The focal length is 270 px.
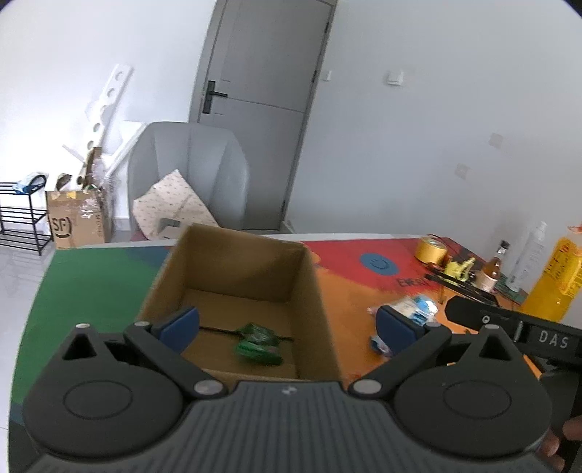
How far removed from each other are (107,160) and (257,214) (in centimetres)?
122.5

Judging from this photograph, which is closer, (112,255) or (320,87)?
(112,255)

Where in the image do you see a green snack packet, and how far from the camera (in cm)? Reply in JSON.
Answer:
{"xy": [258, 340], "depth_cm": 26.3}

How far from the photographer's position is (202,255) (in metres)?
0.329

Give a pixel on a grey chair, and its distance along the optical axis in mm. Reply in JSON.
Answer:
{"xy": [189, 175], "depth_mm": 976}

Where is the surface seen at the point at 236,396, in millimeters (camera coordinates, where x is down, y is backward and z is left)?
(35, -55, 12)

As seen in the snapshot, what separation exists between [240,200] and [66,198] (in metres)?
1.112

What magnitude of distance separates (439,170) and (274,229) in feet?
4.944

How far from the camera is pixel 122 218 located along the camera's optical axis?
1.633 m

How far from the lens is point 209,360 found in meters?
0.258

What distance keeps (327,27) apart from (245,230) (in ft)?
5.810

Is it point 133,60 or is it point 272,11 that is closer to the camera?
point 133,60

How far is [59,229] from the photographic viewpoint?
1210 millimetres

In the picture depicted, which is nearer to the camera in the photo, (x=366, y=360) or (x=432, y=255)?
(x=366, y=360)

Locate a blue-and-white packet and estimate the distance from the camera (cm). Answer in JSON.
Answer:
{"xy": [418, 307], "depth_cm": 39.7}

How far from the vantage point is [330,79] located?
162.0 cm

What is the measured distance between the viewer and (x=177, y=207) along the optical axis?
2.991 ft

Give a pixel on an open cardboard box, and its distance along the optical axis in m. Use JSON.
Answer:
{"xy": [236, 291], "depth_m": 0.357}

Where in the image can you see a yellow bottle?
[557, 280]

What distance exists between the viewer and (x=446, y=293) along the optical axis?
1.677ft

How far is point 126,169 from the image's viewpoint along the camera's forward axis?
1.472 metres

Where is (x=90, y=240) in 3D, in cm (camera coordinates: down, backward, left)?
(-2.1, -134.4, 121.5)
